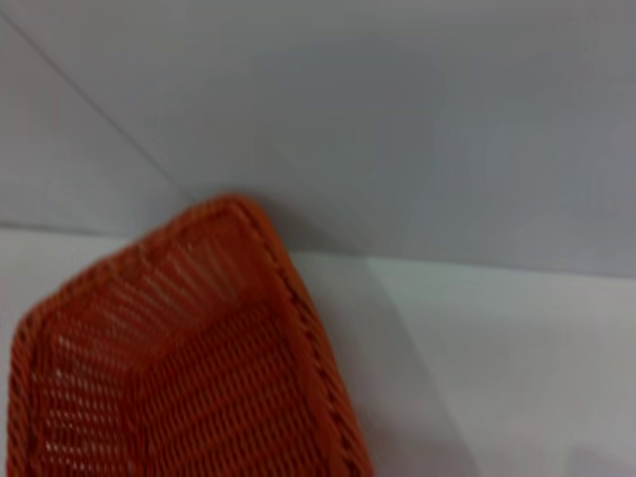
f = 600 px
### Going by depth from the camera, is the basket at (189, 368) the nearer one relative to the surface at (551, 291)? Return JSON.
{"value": false}

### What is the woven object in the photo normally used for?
Holding or carrying things

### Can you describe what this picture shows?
A slightly blurry view of an empty reddish-orange woven basket on a white surface, in front of a plain light grey wall or panel.

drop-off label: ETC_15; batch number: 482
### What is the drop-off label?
ETC_15

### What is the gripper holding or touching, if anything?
Nothing that can be seen

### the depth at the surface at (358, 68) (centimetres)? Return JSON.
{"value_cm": 26.1}

